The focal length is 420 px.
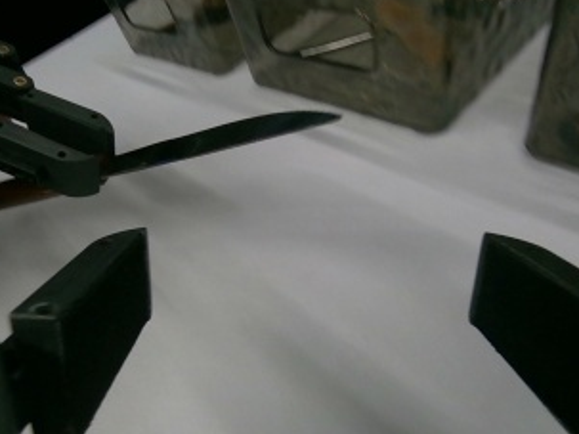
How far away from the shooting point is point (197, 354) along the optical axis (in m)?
0.169

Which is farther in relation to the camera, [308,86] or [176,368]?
[308,86]

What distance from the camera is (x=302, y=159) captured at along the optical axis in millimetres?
233

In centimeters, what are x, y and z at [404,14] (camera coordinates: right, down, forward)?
(4.9, -8.7, 18.2)

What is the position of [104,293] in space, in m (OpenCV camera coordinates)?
(-0.033, 0.014, 0.072)

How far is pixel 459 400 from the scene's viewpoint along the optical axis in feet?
0.445

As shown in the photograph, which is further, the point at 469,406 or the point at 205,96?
the point at 205,96

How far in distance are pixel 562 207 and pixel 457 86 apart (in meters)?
0.076

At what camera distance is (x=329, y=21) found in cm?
32.7

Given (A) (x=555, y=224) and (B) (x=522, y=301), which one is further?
(A) (x=555, y=224)

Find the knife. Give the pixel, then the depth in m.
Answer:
[228, 132], 0.142 m

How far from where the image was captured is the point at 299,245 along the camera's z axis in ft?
0.635

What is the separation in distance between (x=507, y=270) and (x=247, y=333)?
0.363 feet

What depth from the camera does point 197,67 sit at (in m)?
0.343

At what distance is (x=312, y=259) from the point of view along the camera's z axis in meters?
0.187

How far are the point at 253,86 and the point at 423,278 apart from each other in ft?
0.639

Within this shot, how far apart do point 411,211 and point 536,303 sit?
114mm

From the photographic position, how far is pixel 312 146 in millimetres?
239
